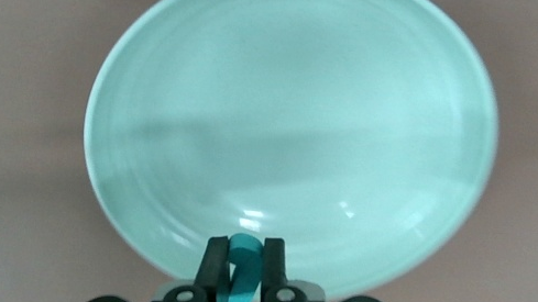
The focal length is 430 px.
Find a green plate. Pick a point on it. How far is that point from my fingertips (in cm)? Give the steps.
Where the fingertips would meet: at (245, 262), depth ≈ 16.4 cm
Green plate: at (291, 119), depth ≈ 21.9 cm
Ahead = object depth - fingertip depth = 21.9 - 16.4 = 5.5 cm
Right of the fingertips ≈ 2.0 cm
Down from the fingertips ≈ -5.3 cm
Distance = sqrt(ahead^2 + right^2 + down^2) = sqrt(5.5^2 + 2.0^2 + (-5.3)^2) = 7.9 cm
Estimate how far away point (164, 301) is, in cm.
11.6
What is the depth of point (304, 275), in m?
0.25
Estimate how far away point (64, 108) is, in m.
0.22
